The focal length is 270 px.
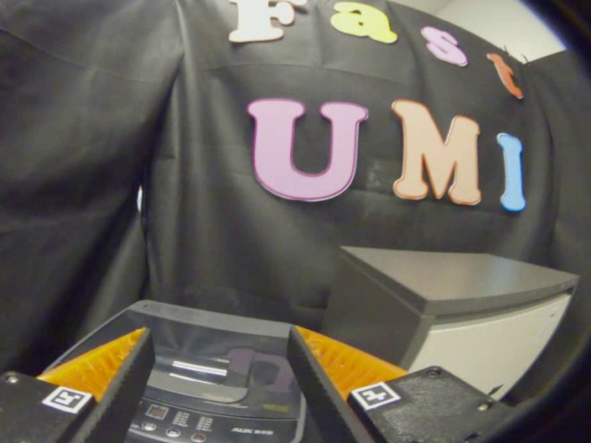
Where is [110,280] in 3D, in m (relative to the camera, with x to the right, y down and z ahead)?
(-0.407, 0.159, 0.501)

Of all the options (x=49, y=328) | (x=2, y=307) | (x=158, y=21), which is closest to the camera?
(x=2, y=307)

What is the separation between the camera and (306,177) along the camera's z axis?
610 millimetres

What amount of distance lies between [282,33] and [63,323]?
934mm

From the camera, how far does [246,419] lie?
11.53 inches

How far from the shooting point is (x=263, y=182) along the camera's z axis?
612 mm

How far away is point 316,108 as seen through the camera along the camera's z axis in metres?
0.590

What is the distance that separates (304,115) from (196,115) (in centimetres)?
26.0

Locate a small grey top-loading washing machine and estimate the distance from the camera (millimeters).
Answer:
[207,376], 356 millimeters

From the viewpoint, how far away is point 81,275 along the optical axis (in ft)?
1.373

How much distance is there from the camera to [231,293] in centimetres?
63.0

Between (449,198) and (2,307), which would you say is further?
(449,198)

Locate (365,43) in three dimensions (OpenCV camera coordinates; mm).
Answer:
(230, -542, 579)

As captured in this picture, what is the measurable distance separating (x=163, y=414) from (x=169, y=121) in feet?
2.268

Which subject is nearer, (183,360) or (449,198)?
(183,360)

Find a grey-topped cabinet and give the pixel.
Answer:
[456,301]

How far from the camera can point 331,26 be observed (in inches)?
22.54

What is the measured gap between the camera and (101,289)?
1.570 ft

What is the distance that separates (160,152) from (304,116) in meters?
0.358
